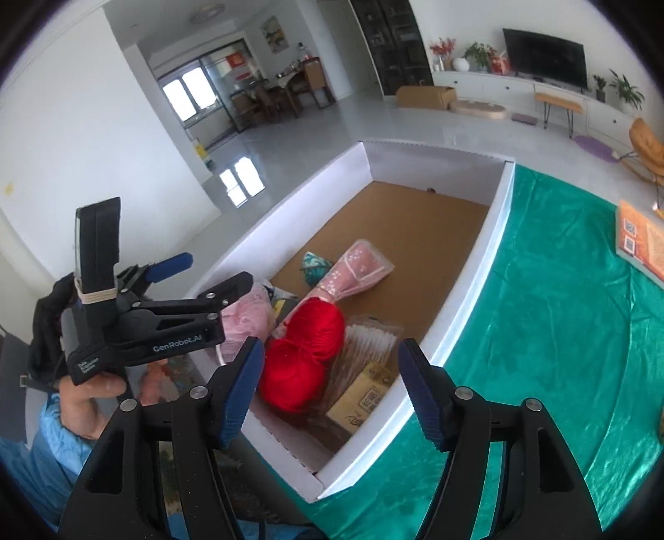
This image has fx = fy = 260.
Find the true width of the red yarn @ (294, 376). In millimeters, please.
62 mm
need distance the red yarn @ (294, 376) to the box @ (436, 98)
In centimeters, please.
285.4 cm
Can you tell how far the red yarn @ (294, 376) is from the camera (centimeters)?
22.8 cm
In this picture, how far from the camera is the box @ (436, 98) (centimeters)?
200.3 cm
